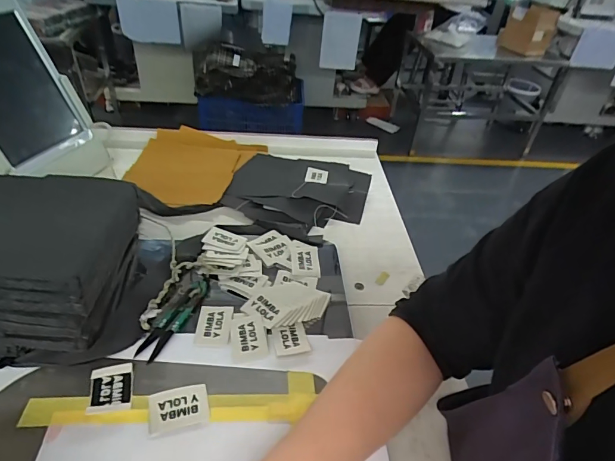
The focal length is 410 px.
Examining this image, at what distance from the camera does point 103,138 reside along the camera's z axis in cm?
68.9

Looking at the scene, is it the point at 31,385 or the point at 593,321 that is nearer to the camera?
the point at 593,321

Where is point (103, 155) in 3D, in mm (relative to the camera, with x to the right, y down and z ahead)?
(-318, -117, 644)

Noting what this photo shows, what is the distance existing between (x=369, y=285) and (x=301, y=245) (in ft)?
0.33

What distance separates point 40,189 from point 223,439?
11.85 inches

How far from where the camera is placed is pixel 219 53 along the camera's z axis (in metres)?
1.96

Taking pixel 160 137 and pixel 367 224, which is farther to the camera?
pixel 160 137

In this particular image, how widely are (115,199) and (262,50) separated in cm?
238.8

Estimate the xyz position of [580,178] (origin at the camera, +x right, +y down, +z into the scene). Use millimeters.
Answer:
(151, -29, 228)

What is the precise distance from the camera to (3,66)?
0.52 m

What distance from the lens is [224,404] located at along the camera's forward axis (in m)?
0.37

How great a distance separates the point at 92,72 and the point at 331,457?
8.489 feet

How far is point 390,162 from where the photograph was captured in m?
2.69

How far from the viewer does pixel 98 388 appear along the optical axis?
1.195ft

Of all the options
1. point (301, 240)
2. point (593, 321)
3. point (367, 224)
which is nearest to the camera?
point (593, 321)

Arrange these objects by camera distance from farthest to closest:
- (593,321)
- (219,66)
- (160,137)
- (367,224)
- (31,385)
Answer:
(219,66), (160,137), (367,224), (31,385), (593,321)

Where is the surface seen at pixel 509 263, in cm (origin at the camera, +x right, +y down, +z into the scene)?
(13.3, 2.2, 27.2)

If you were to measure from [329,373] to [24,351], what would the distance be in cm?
28.0

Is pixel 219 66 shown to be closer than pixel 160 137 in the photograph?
No

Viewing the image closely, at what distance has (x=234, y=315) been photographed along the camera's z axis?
44.0cm

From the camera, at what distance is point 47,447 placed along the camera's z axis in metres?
0.33

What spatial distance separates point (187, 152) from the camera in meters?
0.70

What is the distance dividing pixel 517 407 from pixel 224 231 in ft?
1.26
